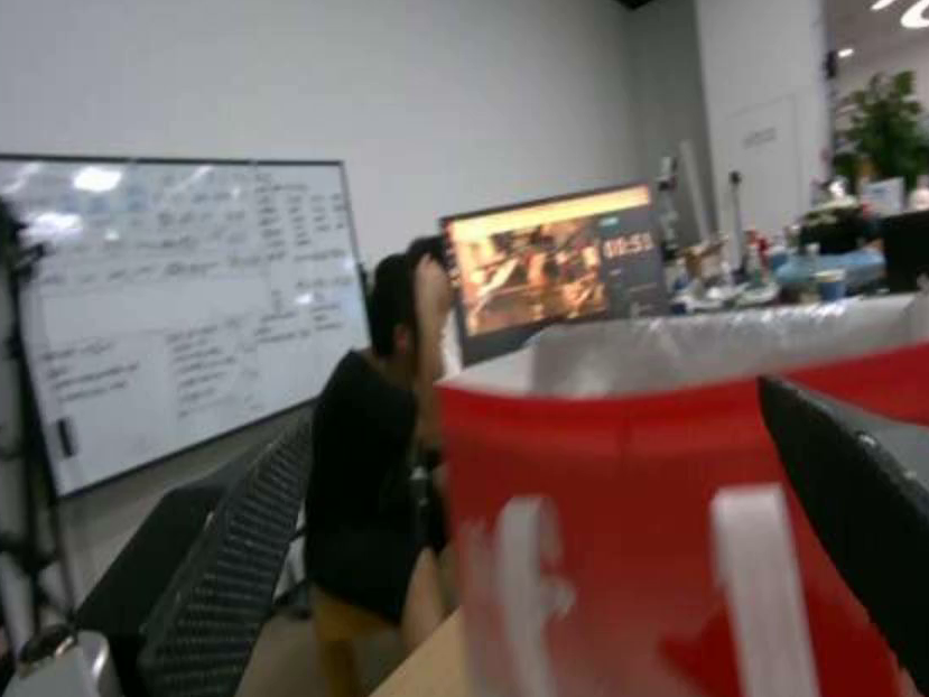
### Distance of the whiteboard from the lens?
7.5 feet

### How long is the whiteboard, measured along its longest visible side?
4.8 feet

